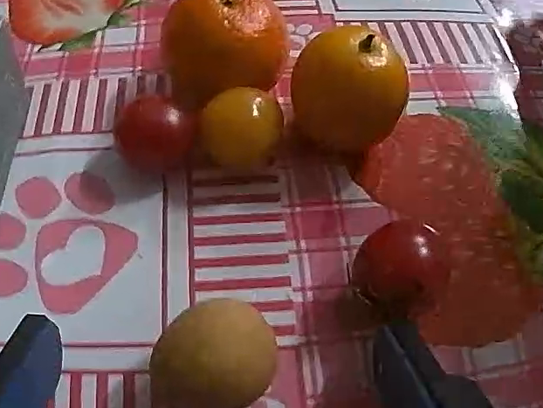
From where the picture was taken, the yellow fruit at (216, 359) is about 10.1 centimetres away.
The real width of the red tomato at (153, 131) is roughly 2.3 centimetres.
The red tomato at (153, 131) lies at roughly 14.5 centimetres from the camera.
